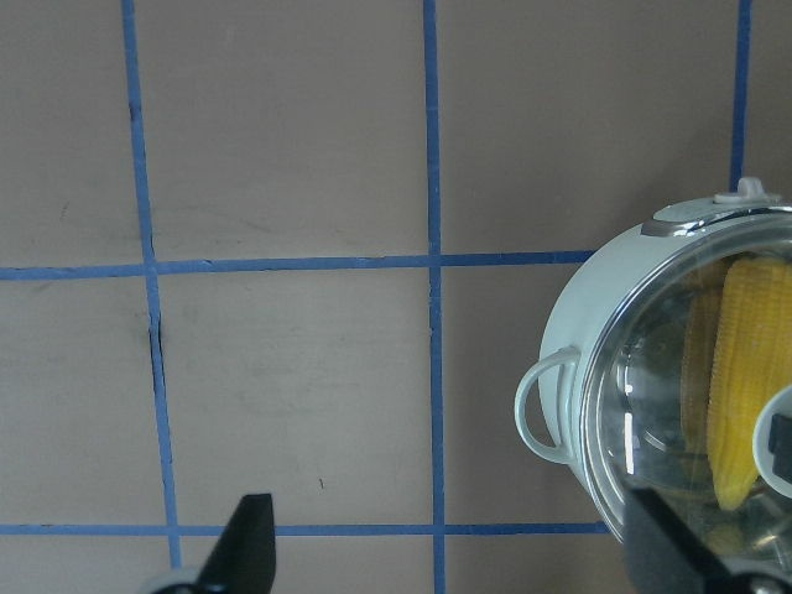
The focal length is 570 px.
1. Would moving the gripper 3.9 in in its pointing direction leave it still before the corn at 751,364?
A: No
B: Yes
B
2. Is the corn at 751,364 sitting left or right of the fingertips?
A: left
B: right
B
